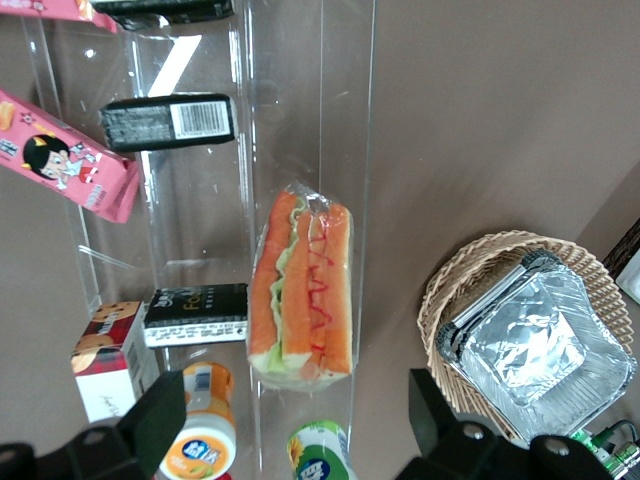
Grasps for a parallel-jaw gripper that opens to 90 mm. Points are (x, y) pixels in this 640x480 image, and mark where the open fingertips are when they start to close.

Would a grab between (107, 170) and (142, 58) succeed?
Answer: Yes

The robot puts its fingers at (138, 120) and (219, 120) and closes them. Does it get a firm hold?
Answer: No

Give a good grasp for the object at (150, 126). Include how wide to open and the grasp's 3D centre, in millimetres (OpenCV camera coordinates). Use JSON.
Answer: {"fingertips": [[171, 78], [186, 159]], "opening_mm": 52, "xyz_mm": [-96, -80, 253]}

